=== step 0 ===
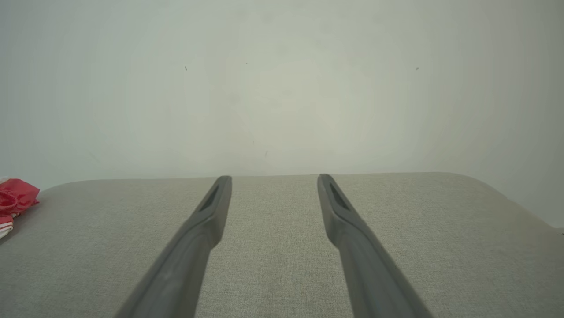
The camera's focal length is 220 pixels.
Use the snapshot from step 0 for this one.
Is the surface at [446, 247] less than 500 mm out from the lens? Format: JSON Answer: {"result": true}
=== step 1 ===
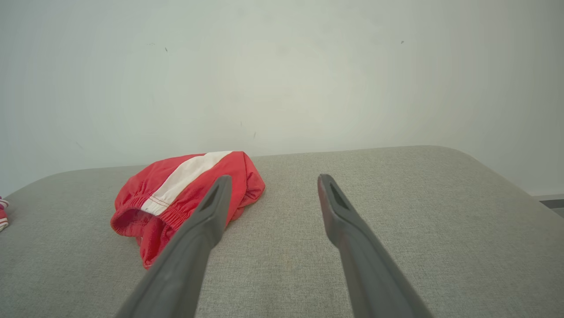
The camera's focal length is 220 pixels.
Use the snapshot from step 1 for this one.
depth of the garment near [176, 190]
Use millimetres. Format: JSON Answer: {"result_mm": 252}
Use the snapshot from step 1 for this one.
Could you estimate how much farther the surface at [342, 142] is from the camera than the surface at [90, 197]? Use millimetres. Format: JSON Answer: {"result_mm": 229}
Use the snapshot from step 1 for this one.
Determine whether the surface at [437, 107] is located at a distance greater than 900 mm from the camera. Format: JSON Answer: {"result": false}
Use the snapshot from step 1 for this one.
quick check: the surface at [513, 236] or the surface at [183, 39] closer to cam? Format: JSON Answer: {"result": "surface at [513, 236]"}
